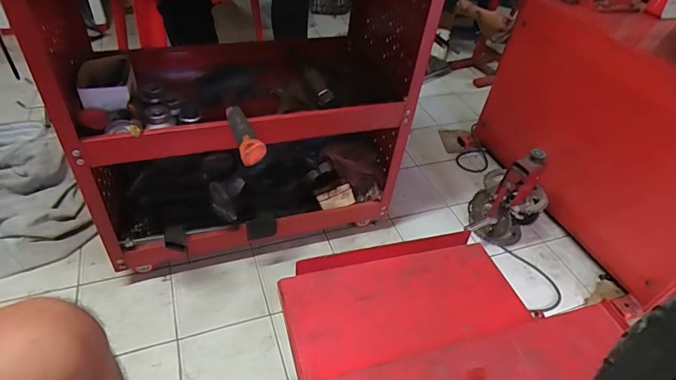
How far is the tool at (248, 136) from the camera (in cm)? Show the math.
Edge pixels: (236, 105), (256, 163)
Actual size across the line of sight ≈ 10.8 cm
Apparent size = √((256 − 236)² + (163 − 105)²) = 61 px
Focal length ≈ 410 px
Depth = focal length × actual size ÷ apparent size = 410 × 10.8 ÷ 61 = 72.6 cm
